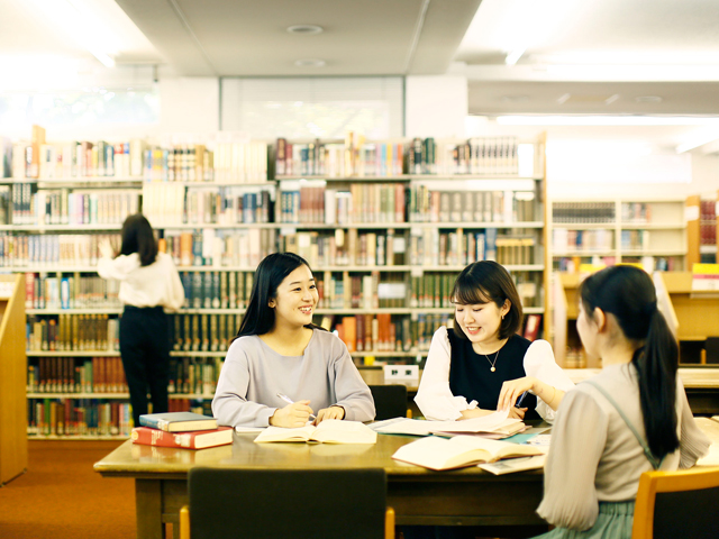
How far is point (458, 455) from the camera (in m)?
1.515
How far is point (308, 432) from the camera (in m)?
1.731
